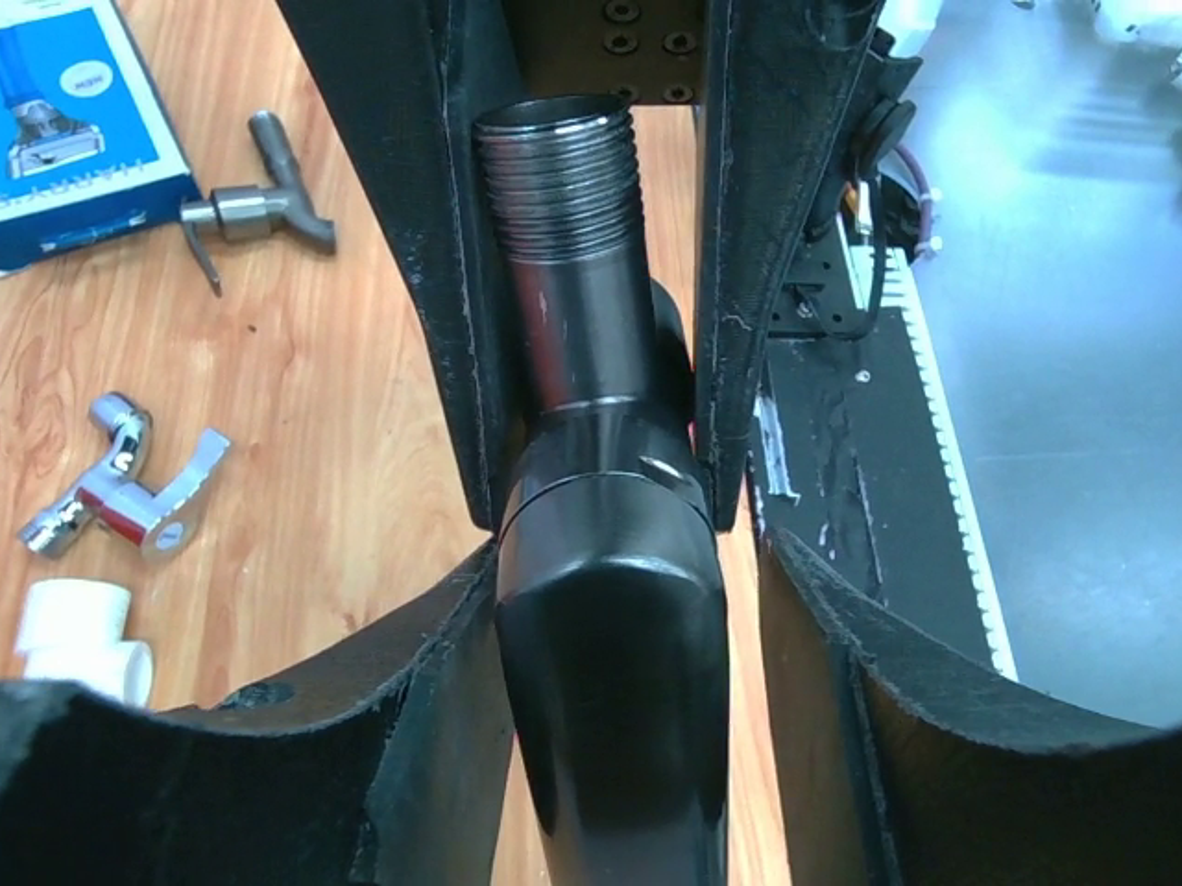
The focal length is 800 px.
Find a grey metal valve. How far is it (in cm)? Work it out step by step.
Location: (242, 213)
Edges: (187, 238), (302, 178)
Size in pixels = √((302 - 187)² + (238 - 178)²) = 130 px
True size ≈ 7.3 cm
Distance = focal length · true size / size in pixels = 800 · 7.3 / 130 = 44.9 cm
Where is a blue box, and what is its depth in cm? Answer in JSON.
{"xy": [63, 170], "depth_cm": 42.8}
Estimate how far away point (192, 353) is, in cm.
42.7
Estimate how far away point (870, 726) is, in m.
0.074
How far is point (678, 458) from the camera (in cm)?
10.2
